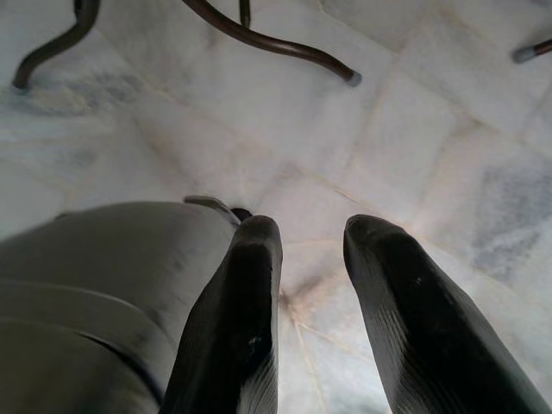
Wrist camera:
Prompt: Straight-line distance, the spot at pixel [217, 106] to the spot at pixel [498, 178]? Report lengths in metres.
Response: 0.547m

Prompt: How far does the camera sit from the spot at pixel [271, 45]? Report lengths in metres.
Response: 0.537m

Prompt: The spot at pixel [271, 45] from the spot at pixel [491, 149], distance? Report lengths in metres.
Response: 0.455m

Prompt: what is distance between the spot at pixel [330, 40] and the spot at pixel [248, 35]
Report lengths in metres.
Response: 0.221m

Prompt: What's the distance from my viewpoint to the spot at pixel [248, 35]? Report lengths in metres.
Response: 0.514m

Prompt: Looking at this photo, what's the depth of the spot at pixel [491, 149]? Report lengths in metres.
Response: 0.655m

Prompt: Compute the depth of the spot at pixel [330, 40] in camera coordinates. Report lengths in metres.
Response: 0.666m

